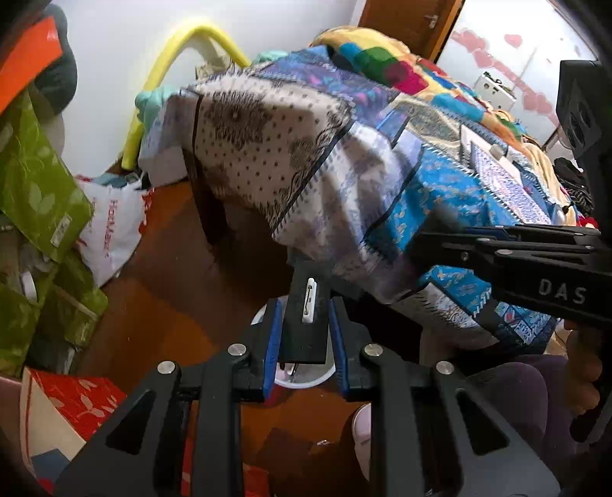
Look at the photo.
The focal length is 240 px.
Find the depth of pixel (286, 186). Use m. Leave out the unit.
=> 0.301
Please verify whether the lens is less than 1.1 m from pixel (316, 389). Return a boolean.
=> True
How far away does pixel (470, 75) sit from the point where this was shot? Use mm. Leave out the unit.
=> 1279
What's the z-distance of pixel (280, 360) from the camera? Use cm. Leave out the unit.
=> 11.0
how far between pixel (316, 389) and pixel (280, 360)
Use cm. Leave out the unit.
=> 53.2
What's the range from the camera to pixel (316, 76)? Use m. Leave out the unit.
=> 0.325
